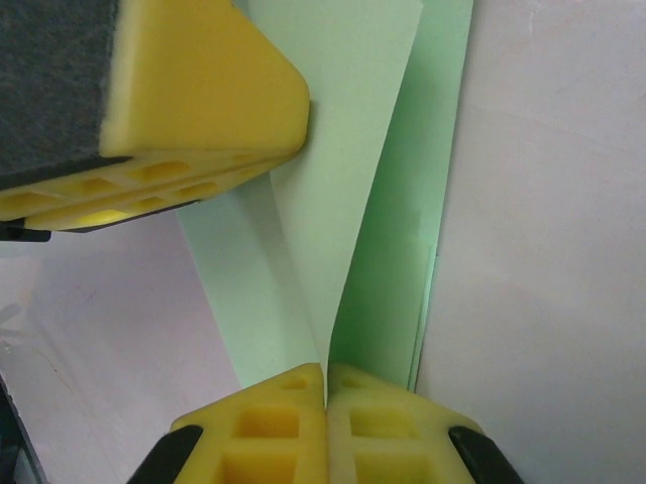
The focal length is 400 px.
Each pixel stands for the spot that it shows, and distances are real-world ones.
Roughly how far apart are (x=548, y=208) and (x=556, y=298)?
16 millimetres

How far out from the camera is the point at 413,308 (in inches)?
3.36

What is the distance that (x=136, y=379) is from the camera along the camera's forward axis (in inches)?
6.19

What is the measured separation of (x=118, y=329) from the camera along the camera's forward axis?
0.555ft

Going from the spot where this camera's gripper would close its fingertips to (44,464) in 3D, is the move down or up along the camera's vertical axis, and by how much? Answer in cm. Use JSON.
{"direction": "down", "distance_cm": 8.7}

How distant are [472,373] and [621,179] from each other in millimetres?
43

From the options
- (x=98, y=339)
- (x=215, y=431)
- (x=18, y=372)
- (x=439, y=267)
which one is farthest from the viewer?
(x=18, y=372)

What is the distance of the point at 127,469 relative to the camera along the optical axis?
6.21 inches

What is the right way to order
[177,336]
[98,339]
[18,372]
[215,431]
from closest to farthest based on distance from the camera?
[215,431], [177,336], [98,339], [18,372]

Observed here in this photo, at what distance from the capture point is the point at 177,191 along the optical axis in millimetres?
92

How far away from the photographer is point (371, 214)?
92mm

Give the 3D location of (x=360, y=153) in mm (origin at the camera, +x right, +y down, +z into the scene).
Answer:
(9, -20, 88)

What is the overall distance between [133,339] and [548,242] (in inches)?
6.00

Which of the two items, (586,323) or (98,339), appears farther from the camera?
(98,339)

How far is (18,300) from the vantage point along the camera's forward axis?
259 mm

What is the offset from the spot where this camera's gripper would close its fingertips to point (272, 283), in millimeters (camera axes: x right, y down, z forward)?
(-15, -22, 18)

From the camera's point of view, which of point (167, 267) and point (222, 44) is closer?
point (222, 44)

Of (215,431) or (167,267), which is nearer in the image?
(215,431)

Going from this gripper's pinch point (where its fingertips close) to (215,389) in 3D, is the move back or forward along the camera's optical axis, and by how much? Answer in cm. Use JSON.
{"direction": "forward", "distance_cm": 3.2}

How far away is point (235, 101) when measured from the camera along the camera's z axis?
0.067 meters

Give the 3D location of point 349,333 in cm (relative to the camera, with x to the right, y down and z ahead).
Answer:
(0.7, 2.2, 9.5)

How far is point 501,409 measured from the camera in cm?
7.4

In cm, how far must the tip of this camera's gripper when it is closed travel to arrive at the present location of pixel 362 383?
1.7

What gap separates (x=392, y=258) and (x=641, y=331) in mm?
45

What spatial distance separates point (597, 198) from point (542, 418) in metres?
0.040

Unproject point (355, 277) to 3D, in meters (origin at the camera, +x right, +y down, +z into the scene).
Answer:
(0.008, 0.008, 0.094)

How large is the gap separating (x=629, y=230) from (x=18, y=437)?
1.042 ft
